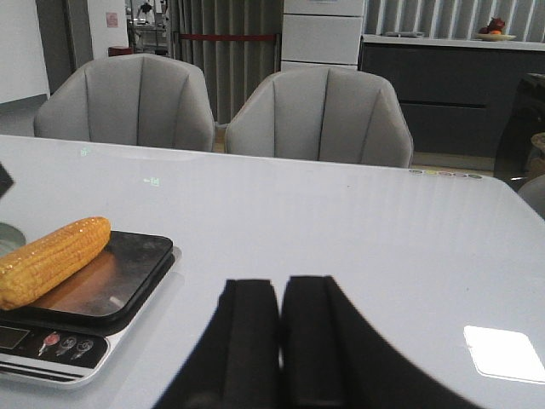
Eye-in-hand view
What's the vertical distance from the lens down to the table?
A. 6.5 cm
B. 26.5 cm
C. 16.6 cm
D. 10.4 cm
B. 26.5 cm
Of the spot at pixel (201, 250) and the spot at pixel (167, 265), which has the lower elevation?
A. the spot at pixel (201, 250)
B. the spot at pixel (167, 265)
A. the spot at pixel (201, 250)
